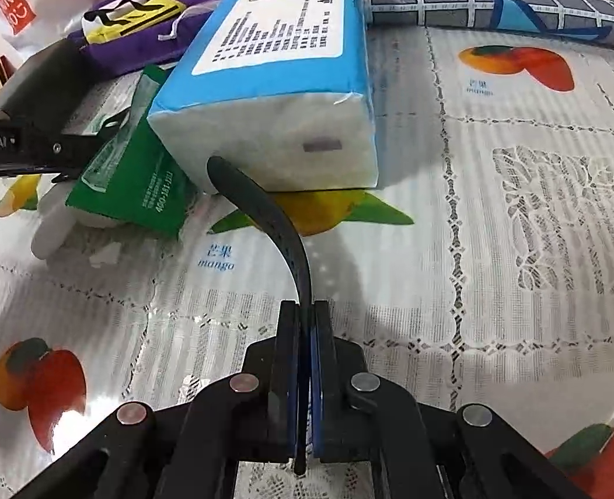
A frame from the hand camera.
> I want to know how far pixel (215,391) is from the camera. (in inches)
3.0 inches.
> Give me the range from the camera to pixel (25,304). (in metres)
0.161 metres.
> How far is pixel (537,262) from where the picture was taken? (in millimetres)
121 millimetres.
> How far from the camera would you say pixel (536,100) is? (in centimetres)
16.7 centimetres.
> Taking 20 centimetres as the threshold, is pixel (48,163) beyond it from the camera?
No.
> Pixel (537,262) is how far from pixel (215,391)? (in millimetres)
124 millimetres.
